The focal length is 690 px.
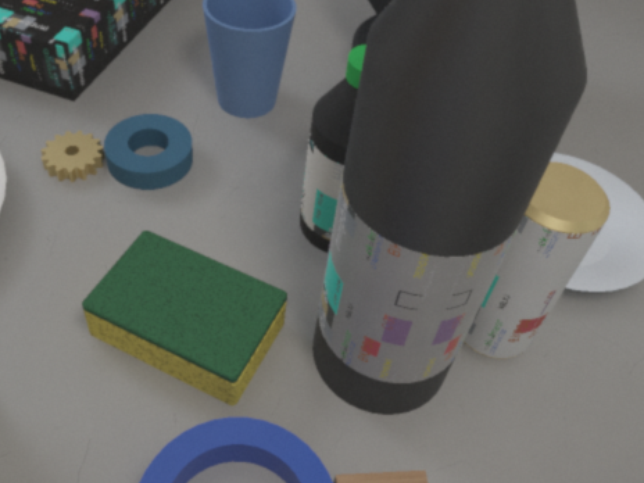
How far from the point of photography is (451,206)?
28.8cm

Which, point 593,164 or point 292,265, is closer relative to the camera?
point 292,265

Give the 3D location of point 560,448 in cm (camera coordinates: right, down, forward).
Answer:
(14.2, 12.4, 43.1)

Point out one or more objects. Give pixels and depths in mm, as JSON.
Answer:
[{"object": "can", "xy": [539, 261], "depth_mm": 386}, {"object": "cup", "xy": [247, 52], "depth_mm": 533}, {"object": "bottle", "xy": [448, 146], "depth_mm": 265}]

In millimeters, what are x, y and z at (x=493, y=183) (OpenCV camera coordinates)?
(68, -23, 280)

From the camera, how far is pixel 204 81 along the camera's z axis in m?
0.623

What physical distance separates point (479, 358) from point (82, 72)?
39.9 cm

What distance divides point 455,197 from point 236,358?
0.592 feet

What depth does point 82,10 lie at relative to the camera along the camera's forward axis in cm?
57.9

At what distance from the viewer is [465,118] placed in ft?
0.835

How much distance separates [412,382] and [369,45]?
20.5cm

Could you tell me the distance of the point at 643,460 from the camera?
0.433 meters

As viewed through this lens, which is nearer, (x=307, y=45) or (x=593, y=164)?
(x=593, y=164)

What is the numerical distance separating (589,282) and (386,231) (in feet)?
0.806

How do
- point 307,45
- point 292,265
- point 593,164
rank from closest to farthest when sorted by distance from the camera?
point 292,265
point 593,164
point 307,45

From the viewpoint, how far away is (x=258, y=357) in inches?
16.91

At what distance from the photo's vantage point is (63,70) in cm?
56.2

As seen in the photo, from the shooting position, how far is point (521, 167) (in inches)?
10.91
